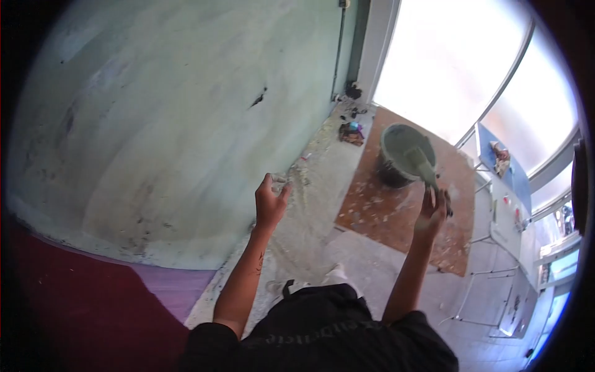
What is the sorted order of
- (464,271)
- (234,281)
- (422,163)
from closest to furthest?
(234,281)
(422,163)
(464,271)

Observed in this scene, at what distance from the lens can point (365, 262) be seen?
1451 mm

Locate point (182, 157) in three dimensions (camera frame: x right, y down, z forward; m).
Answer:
(-0.405, -0.107, 0.584)

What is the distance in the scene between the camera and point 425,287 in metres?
1.291

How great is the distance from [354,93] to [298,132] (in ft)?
3.524

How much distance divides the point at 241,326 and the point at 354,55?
215.5 centimetres

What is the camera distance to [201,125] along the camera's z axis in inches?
23.87

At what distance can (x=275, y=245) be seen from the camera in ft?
4.800

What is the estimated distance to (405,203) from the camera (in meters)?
0.787

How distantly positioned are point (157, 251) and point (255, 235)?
598 millimetres

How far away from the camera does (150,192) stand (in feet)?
1.613

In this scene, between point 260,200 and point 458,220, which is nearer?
point 260,200

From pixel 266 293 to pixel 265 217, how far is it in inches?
49.09

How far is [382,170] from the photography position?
0.843 meters

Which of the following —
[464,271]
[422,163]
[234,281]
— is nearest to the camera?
[234,281]

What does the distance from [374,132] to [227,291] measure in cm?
95.1

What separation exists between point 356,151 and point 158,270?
74.62 inches

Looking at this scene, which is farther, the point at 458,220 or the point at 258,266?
the point at 458,220

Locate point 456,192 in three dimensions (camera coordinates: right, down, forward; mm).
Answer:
(908, 33, 792)

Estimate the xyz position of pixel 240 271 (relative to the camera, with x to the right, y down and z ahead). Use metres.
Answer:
(-0.123, 0.184, 0.372)

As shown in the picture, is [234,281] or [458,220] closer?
[234,281]

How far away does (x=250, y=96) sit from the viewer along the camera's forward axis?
0.760 m

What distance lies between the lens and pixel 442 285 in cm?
126.4
